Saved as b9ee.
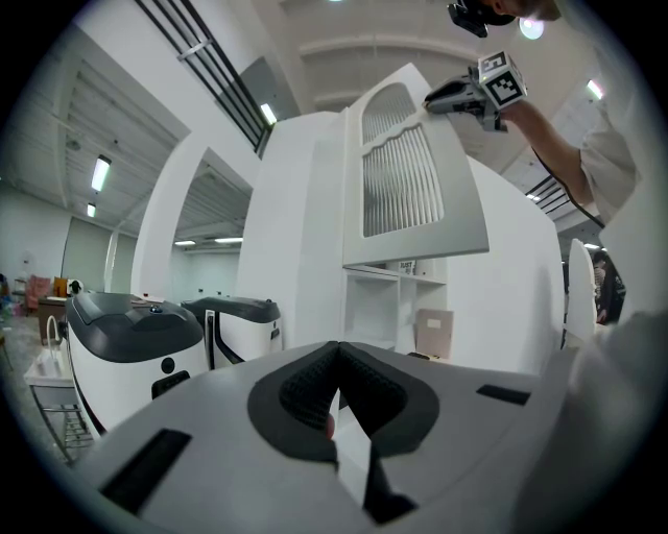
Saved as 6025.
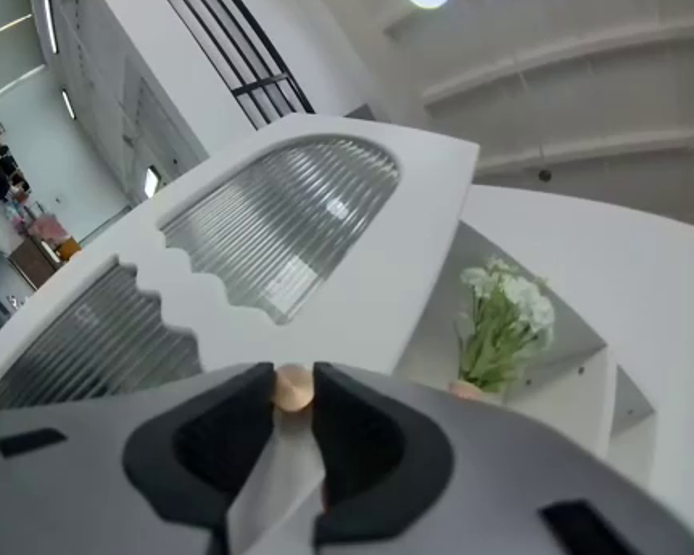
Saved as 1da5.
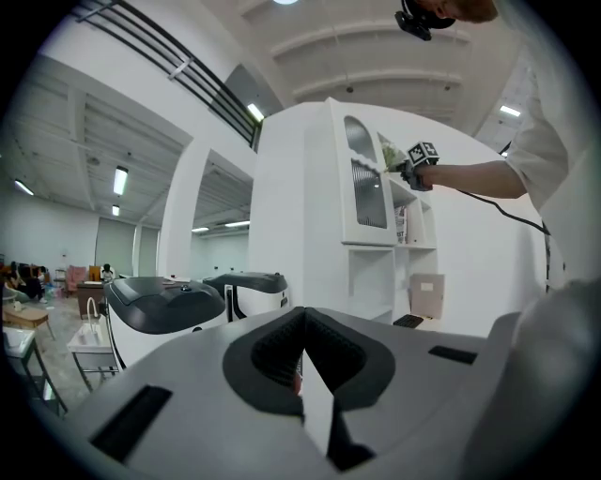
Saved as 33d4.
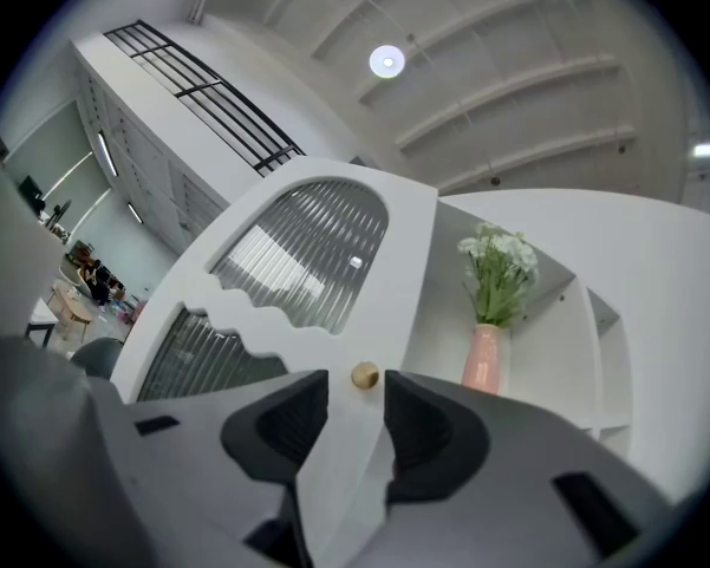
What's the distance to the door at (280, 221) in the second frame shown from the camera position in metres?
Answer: 0.2 meters
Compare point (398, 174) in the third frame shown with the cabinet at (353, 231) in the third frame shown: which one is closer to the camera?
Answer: The cabinet at (353, 231) in the third frame shown
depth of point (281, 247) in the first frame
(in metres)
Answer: 1.5 meters
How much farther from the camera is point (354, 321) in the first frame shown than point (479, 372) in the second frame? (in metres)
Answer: 0.4 meters
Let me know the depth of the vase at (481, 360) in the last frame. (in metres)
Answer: 0.2 meters
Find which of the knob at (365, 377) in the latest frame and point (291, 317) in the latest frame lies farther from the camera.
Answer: Point (291, 317) in the latest frame
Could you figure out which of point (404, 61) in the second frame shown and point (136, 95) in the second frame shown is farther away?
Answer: Point (404, 61) in the second frame shown
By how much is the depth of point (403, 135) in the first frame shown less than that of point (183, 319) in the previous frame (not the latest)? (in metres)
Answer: 0.1 meters
